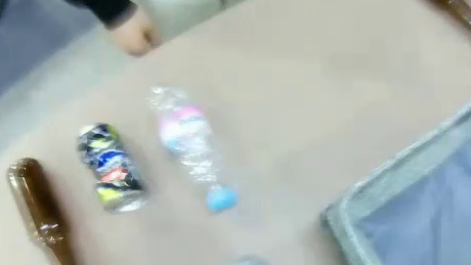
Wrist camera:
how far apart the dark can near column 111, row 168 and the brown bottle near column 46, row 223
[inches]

4.5 in.

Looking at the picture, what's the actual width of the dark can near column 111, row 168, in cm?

5.2 cm.

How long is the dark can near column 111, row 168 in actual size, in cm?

12.0 cm.

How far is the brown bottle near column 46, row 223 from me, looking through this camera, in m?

0.435 m.

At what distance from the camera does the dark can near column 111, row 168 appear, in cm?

43.2 cm.

